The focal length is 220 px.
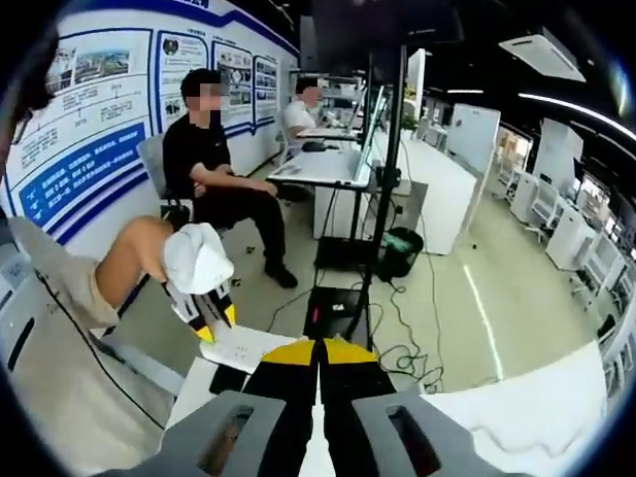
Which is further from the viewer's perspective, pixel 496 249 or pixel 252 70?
pixel 252 70

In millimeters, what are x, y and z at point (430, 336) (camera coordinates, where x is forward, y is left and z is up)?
(1058, -659, -573)

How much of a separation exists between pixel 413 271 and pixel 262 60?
3478mm

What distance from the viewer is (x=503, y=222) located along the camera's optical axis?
235.0 cm

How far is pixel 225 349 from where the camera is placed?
0.941 feet

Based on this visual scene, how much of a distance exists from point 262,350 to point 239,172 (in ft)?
9.419

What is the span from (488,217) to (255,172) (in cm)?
357.1

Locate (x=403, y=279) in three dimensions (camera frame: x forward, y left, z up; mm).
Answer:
(1443, -608, -292)

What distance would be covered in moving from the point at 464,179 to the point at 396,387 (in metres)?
1.405

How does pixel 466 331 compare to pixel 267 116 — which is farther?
pixel 267 116

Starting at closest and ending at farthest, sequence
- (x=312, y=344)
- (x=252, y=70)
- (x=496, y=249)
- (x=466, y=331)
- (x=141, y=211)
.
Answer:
(x=312, y=344)
(x=466, y=331)
(x=141, y=211)
(x=496, y=249)
(x=252, y=70)

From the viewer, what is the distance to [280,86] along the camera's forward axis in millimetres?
3345

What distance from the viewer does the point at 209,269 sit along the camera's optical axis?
0.205 meters

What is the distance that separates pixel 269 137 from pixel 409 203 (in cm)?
283.4

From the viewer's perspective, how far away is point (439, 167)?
137.1cm

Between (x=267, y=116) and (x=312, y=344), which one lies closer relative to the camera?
(x=312, y=344)

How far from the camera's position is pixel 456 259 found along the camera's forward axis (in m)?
1.646

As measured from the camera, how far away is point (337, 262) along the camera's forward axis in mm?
1551

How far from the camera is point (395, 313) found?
1205mm

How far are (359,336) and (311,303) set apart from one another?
0.338 metres

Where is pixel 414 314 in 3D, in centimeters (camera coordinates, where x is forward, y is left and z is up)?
(119.6, -60.2, -47.3)

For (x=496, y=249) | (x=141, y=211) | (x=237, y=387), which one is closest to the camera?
(x=237, y=387)

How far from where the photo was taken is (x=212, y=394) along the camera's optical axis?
0.232 metres
